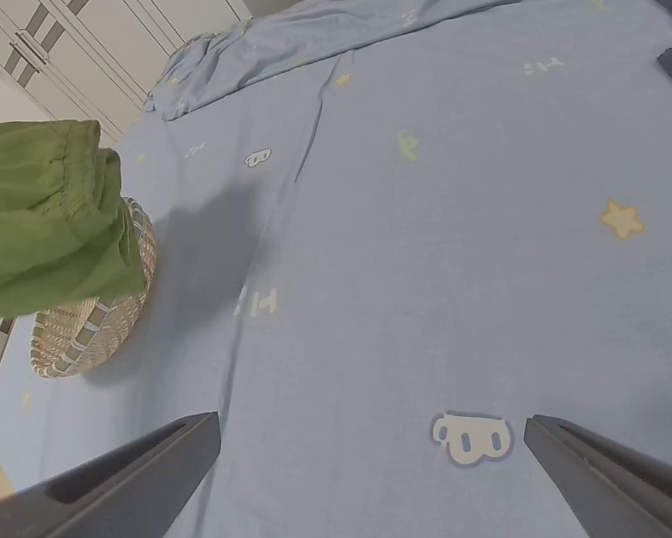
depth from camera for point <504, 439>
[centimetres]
18.2cm.

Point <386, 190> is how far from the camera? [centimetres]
33.4cm.

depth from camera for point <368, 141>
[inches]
15.2in.

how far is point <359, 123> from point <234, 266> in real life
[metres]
0.239m.

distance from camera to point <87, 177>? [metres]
0.295m.

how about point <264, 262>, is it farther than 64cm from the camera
No.

